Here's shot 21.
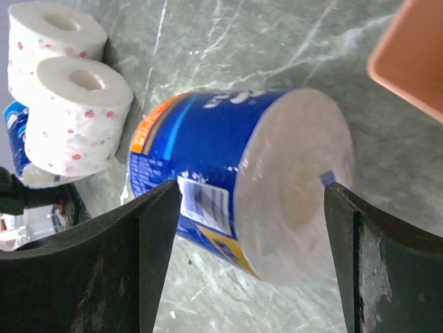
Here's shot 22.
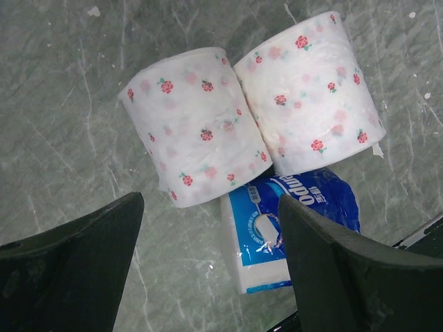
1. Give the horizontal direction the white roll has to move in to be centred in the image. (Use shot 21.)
right
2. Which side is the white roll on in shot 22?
right
